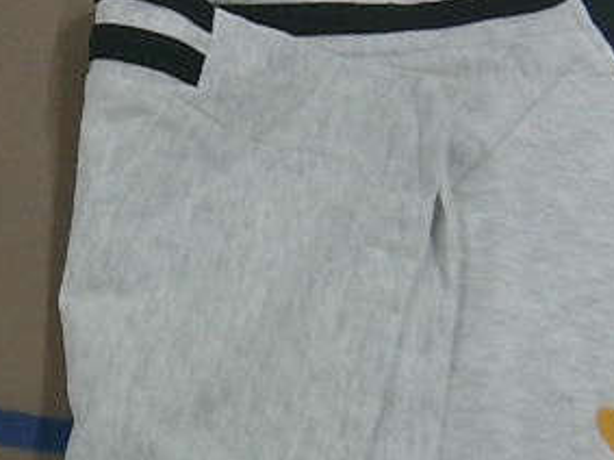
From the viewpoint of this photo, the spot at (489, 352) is 0.329 meters away.
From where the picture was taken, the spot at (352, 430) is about 0.304 meters away.
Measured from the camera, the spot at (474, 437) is 0.316 meters away.
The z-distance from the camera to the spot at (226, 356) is 0.296 meters.
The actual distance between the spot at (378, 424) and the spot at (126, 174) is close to 0.107 meters.
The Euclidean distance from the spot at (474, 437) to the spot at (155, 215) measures 0.119 meters.
